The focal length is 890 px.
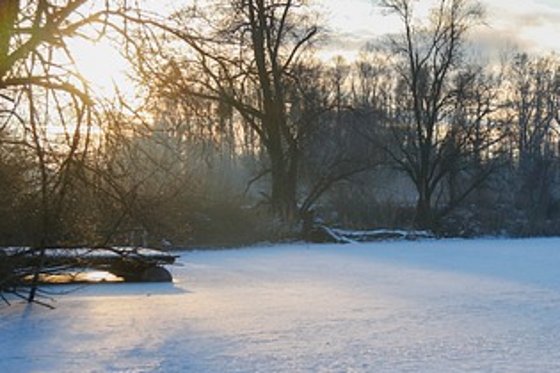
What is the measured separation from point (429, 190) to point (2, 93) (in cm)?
2465

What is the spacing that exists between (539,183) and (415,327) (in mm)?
28457

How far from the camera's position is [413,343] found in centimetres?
730

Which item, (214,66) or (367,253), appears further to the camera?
(367,253)

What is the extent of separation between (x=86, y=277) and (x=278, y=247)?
10.7 metres

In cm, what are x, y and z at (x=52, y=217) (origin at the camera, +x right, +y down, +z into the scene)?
(-242, 32, 996)

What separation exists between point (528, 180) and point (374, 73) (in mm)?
35005

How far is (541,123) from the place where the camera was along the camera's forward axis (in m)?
65.6

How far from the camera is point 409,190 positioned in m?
77.2

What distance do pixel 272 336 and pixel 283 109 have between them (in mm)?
19890

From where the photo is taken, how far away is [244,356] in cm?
680

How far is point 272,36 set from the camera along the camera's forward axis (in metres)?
27.0

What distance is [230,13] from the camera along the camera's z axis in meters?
24.8

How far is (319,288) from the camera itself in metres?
11.8

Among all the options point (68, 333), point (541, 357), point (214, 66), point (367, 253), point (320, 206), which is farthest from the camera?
point (320, 206)

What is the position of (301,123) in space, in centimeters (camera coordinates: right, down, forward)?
(64, -189, 2653)

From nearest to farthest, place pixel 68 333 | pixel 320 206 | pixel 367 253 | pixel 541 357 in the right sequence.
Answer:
pixel 541 357 < pixel 68 333 < pixel 367 253 < pixel 320 206

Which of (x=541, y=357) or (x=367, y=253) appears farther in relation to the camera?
(x=367, y=253)

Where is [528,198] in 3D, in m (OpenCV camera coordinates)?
(10.00, 0.50, 34.89)

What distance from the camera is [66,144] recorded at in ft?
30.2

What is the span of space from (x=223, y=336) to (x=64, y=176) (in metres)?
2.47

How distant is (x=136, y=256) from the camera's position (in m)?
12.8

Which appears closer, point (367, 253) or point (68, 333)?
point (68, 333)
